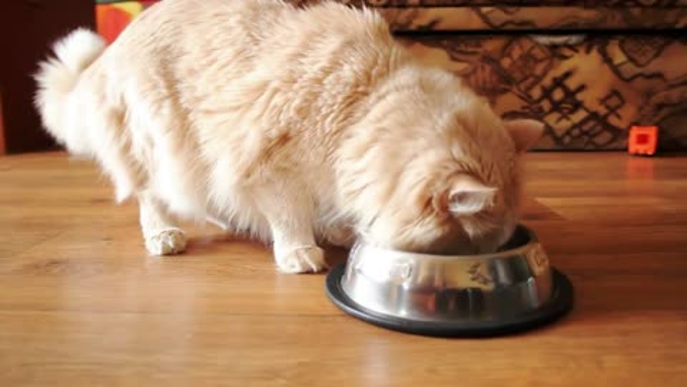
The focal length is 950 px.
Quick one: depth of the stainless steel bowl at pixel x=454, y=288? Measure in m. about 0.810 metres
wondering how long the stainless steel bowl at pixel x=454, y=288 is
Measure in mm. about 210 millimetres
